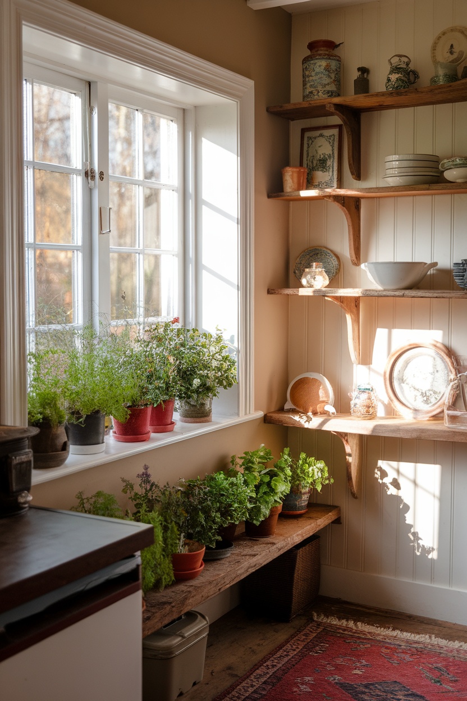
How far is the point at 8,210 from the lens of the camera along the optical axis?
1957mm

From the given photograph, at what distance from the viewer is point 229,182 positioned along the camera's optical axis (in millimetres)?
3045

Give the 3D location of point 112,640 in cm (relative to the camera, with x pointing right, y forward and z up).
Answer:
(-26, 155, -63)

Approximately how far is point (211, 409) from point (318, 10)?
193 centimetres

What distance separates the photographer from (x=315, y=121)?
11.0 feet

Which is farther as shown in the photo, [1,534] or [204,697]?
[204,697]

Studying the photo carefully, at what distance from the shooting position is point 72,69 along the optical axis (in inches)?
97.6

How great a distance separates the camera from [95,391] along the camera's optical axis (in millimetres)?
2289

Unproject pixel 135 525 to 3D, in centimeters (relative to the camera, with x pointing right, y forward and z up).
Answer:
(-23, 167, -41)

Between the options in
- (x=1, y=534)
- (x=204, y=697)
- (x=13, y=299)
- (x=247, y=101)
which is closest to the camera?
(x=1, y=534)

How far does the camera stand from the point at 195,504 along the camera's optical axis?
2514 mm

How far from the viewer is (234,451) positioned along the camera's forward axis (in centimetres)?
312

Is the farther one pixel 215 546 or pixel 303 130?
pixel 303 130

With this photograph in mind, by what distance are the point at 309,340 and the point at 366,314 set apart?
0.32 meters

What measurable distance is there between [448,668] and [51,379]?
1.88 m

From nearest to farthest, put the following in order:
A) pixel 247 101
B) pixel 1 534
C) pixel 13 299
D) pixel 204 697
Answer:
pixel 1 534
pixel 13 299
pixel 204 697
pixel 247 101

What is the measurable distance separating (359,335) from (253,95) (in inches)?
46.1

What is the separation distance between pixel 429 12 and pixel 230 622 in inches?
111

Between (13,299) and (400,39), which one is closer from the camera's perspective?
(13,299)

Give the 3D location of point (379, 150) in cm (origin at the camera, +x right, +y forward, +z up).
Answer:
(66, 321, 91)

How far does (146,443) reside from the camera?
2.58 metres

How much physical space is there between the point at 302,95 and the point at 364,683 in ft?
8.44

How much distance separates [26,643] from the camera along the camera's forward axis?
4.33 ft
